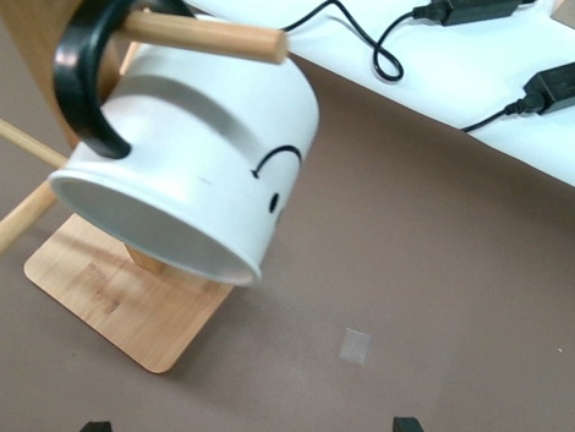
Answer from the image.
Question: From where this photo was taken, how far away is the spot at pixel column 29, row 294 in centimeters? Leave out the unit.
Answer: 41.5

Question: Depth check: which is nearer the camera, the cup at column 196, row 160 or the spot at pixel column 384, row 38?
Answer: cup at column 196, row 160

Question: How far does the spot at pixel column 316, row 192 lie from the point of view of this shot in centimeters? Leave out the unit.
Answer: 49.7

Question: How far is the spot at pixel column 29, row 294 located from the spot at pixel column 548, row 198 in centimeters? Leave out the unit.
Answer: 54.7

